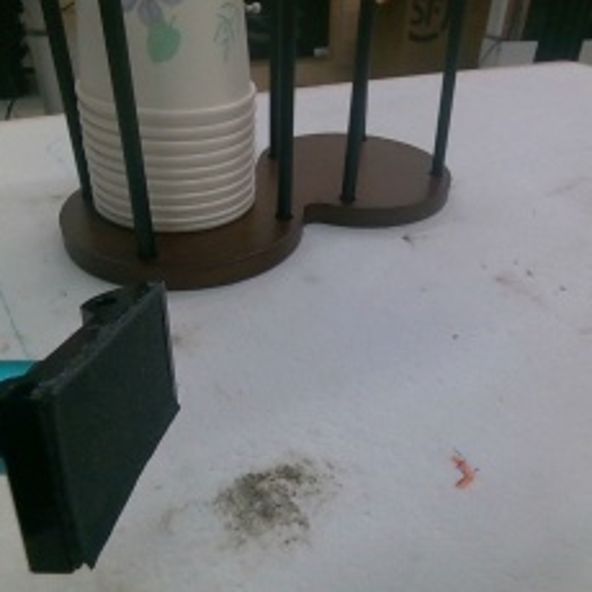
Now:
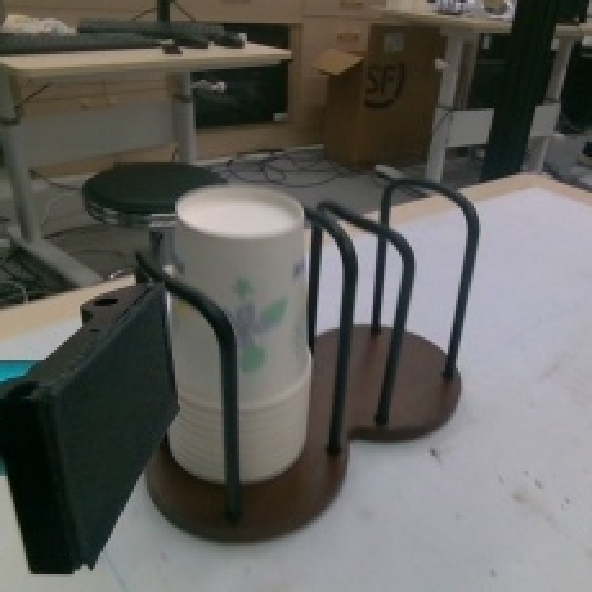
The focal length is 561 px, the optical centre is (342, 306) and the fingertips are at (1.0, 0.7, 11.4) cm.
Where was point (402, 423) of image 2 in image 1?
[373, 204]
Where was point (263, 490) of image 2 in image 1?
[186, 238]
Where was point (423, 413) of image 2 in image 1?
[400, 197]
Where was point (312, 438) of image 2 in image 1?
[258, 206]
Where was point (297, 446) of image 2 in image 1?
[236, 206]
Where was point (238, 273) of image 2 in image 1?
out of view
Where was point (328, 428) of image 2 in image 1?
[281, 201]
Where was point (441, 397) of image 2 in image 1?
[423, 190]
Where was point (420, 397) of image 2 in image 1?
[398, 185]
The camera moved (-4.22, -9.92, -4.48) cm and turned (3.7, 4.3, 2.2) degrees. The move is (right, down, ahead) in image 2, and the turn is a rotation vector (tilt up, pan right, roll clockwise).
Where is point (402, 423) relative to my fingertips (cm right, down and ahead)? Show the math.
In image 1: (373, 204)
Lens distortion: small
With the camera's turn undone = (373, 204) rotated by (-3.7, -4.3, -2.2) degrees = (328, 241)
Shift in y = 241 - 423 = -182 px
Pixels from centre = 241 - 306 = -65 px
Depth = (focal length * move down - pixels from centre * move ahead) / shift = (561 * (-9.92) - (-65) * (-4.48)) / (-182) = (-5565.12 - 291.2) / (-182) = -5856.32 / (-182) = 32.2 cm
Right of the camera = (x - centre x) * depth / focal length = (402 - 342) * 32.2 / 561 = 3.4 cm
Down from the camera = (y - centre y) * depth / focal length = (423 - 306) * 32.2 / 561 = 6.7 cm
From the fingertips = (right, down, depth) - fingertips = (3.4, 6.7, 32.2) - (1.0, 0.7, 11.4) = (2.4, 6.0, 20.8) cm
Between the fingers? no
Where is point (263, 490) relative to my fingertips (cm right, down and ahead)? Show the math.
In image 1: (186, 238)
Lens distortion: small
With the camera's turn undone = (186, 238) rotated by (-3.7, -4.3, -2.2) degrees = (139, 280)
Shift in y = 280 - 490 = -210 px
Pixels from centre = 280 - 306 = -26 px
Depth = (focal length * move down - pixels from centre * move ahead) / shift = (561 * (-9.92) - (-26) * (-4.48)) / (-210) = (-5565.12 - 116.48) / (-210) = -5681.6 / (-210) = 27.1 cm
Right of the camera = (x - centre x) * depth / focal length = (263 - 342) * 27.1 / 561 = -3.8 cm
Down from the camera = (y - centre y) * depth / focal length = (490 - 306) * 27.1 / 561 = 8.9 cm
From the fingertips = (right, down, depth) - fingertips = (-3.8, 8.9, 27.1) - (1.0, 0.7, 11.4) = (-4.8, 8.2, 15.7) cm
Between the fingers? no
